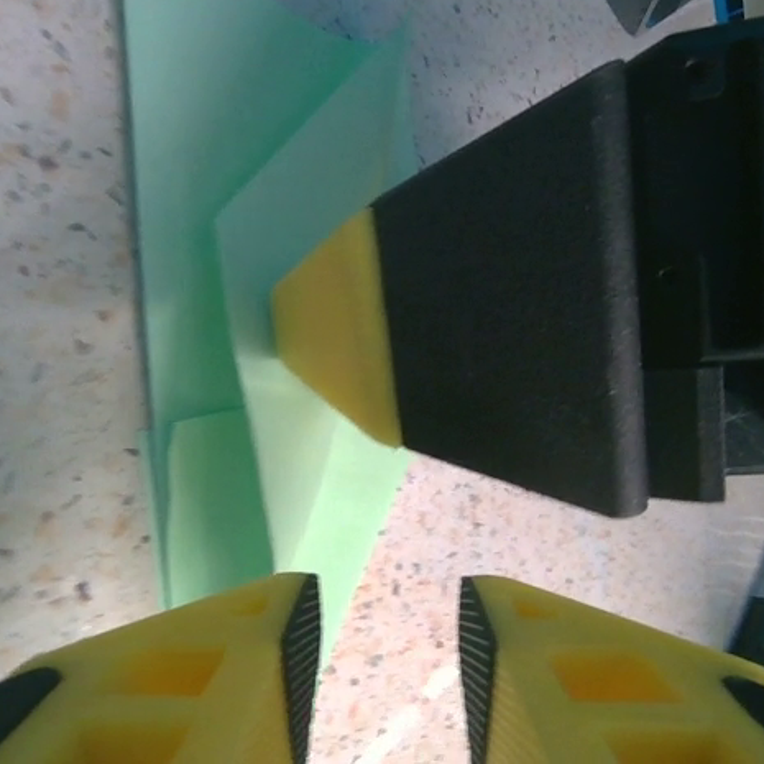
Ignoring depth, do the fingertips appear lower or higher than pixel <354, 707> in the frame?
higher
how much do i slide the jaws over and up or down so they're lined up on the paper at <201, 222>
1.6 in to the left / 1.5 in up
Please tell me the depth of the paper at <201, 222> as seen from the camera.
5.3 in
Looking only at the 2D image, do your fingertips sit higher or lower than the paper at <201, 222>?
lower
